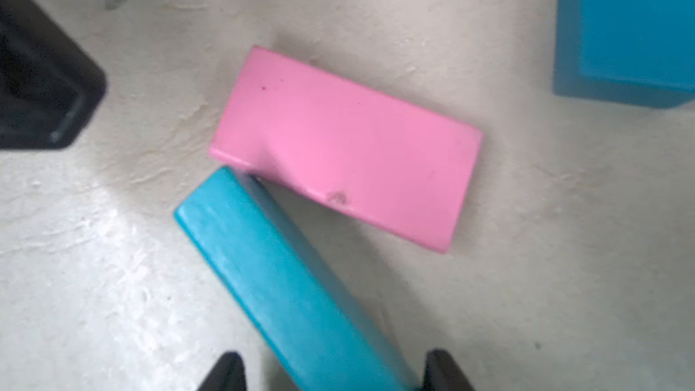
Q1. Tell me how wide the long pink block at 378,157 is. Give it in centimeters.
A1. About 2.7 cm, judging by the image.

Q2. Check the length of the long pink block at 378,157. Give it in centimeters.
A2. About 6.0 cm.

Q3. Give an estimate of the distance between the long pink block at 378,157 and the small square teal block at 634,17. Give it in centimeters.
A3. approx 7.0 cm

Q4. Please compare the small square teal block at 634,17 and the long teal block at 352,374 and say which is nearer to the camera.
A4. The long teal block is closest.

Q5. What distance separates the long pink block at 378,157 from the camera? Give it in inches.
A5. Maybe 4.1 in.

